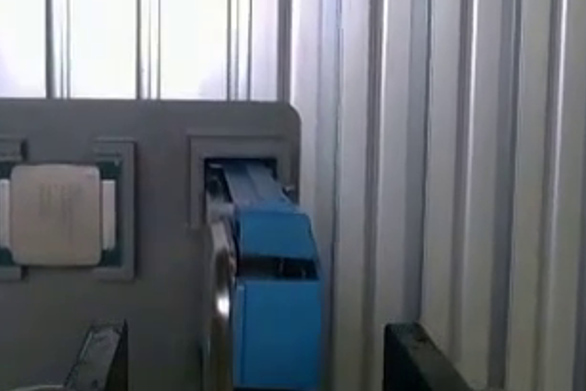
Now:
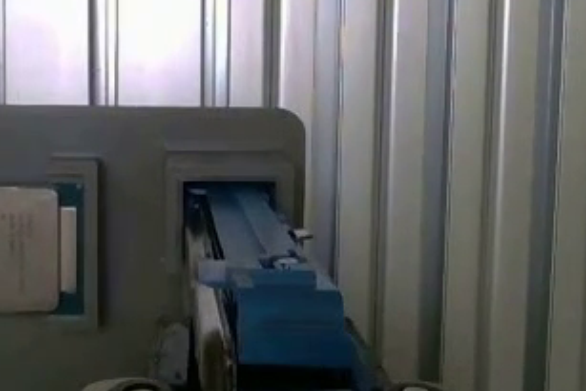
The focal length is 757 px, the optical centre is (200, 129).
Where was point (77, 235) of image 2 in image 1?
[116, 203]
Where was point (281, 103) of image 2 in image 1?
[290, 99]
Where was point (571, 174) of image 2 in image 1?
[529, 158]
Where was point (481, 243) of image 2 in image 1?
[455, 215]
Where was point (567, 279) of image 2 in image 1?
[526, 245]
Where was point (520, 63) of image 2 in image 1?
[486, 67]
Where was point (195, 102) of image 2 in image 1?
[220, 97]
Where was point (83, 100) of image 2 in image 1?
[129, 94]
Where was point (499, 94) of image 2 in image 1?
[469, 92]
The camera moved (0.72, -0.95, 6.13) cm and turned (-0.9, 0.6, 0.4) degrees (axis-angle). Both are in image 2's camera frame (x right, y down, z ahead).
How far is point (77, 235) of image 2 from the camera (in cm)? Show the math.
Same point in image 1: (116, 203)
Lens distortion: small
With the camera's turn undone = (116, 203) rotated by (0.9, -0.6, -0.4) degrees = (109, 192)
Parallax in y = 192 - 235 = -43 px
Pixels from centre = 192 - 129 = 63 px
Depth = (focal length * move down - pixels from centre * move ahead) / parallax = (757 * (-0.95) - 63 * 6.13) / (-43) = (-719.15 - 386.19) / (-43) = -1105.34 / (-43) = 25.7 cm
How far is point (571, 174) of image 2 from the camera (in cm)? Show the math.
Same point in image 1: (529, 158)
Lens distortion: small
With the camera's turn undone = (529, 158) rotated by (0.9, -0.6, -0.4) degrees = (520, 144)
Parallax in x = 520 - 571 = -51 px
Pixels from centre = 520 - 200 = 320 px
Depth = (focal length * move right - pixels from centre * move ahead) / parallax = (757 * 0.72 - 320 * 6.13) / (-51) = (545.04 - 1961.6) / (-51) = -1416.56 / (-51) = 27.8 cm
